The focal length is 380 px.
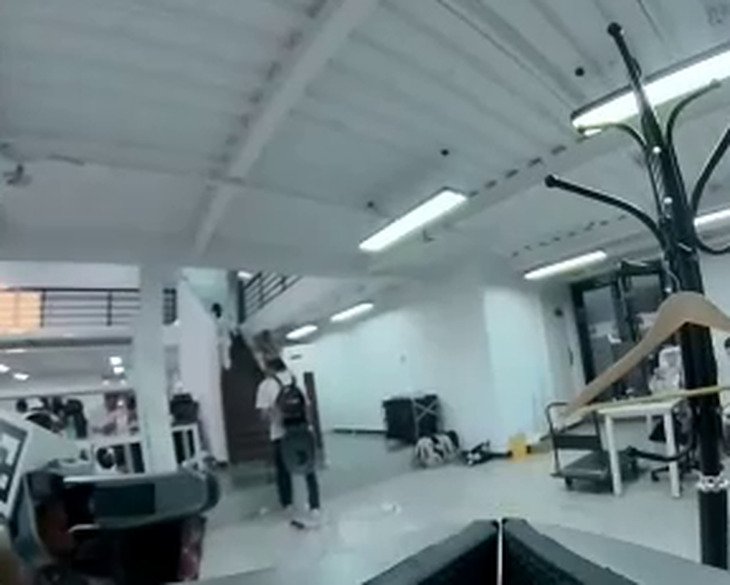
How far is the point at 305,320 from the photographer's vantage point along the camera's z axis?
569.9 cm

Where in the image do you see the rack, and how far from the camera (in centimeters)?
(703,452), 38.9 centimeters

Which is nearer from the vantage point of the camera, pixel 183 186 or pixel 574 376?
pixel 183 186

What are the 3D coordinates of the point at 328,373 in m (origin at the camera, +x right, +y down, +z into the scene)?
(-0.632, 1.321, 6.384)

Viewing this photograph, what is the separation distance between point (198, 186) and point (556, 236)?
3.974 meters

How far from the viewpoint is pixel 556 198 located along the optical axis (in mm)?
3542

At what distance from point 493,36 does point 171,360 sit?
19.025 feet

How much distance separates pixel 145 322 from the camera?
3.720m

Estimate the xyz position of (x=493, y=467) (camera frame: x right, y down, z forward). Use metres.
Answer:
(1.441, 2.099, 4.059)

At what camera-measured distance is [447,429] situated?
16.088ft

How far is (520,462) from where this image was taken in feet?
13.109

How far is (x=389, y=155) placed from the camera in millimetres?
2915

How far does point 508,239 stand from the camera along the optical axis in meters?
4.696

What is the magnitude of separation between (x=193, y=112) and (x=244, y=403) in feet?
14.354

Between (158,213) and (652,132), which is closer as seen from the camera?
(652,132)

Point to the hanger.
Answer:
(698, 327)

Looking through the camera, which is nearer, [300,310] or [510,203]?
[510,203]

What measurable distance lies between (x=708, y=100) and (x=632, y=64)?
2.344 metres

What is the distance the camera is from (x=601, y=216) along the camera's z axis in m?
3.906
